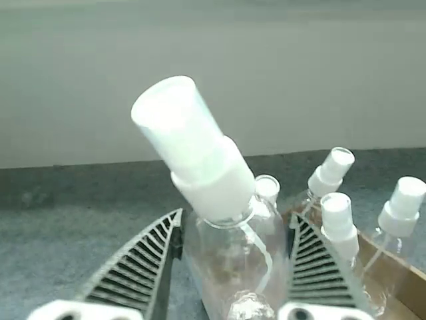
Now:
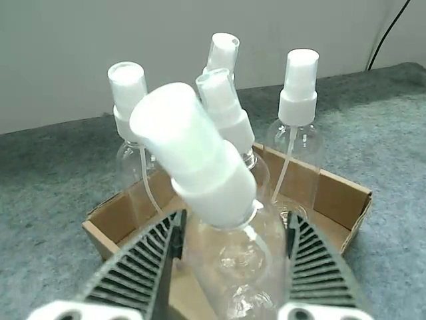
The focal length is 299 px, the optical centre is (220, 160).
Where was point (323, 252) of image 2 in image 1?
on the gripper
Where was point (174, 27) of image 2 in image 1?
[279, 95]
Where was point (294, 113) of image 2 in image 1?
[394, 226]
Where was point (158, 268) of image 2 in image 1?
on the gripper
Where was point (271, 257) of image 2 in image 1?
moved
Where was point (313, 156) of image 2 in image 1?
[406, 261]
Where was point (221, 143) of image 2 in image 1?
on the gripper
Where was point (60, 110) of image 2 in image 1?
hidden
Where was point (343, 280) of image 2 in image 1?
on the gripper
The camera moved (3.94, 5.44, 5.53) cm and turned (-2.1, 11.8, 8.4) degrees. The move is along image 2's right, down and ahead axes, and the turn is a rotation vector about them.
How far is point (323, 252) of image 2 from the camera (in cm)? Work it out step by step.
In image 1: it moves with the camera, so can't triangulate
Estimated depth ≈ 9.9 cm
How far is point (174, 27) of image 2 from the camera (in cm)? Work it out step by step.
In image 1: (279, 95)
Lens distortion: small
Without the rotation = (279, 95) rotated by (2.1, -11.8, -8.4) degrees = (206, 81)
Disparity in y = 81 - 27 = 54 px
Pixels from centre = 81 - 160 = -79 px
Depth = (focal length * move down - pixels from centre * move ahead) / disparity = (299 * 5.44 - (-79) * 5.53) / 54 = (1626.56 - (-436.87)) / 54 = 2063.43 / 54 = 38.2 cm
